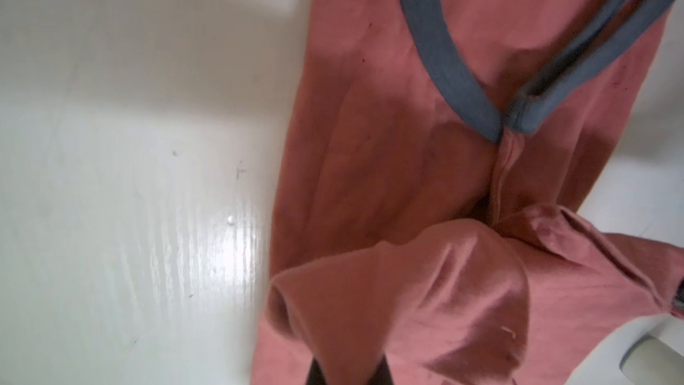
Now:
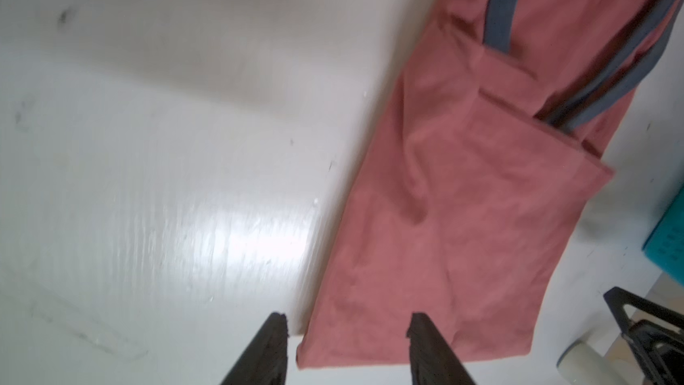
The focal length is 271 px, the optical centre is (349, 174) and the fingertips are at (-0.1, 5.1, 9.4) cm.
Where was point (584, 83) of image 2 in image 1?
[581, 25]
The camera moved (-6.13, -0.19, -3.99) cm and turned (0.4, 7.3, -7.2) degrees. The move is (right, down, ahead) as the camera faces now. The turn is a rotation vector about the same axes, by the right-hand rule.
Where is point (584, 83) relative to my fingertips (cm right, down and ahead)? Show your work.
Same point in image 1: (581, 25)
Lens distortion: small
Without the rotation = (581, 25) rotated by (-0.4, -7.3, 7.2) degrees = (541, 67)
Shift in x = 541 − 584 = -43 px
Pixels from centre = 541 − 349 = 192 px
Depth = (focal length × move right − pixels from centre × move ahead) / shift = (271 × (-6.13) − 192 × (-3.99)) / (-43) = (-1661.23 − (-766.08)) / (-43) = -895.15 / (-43) = 20.8 cm
Right of the camera ≈ 18.1 cm
Down from the camera ≈ -6.5 cm
Offset = (right, down, depth) − fingertips = (18.1, -6.5, 20.8) − (-0.1, 5.1, 9.4) = (18.2, -11.6, 11.4) cm
Between the fingers? no
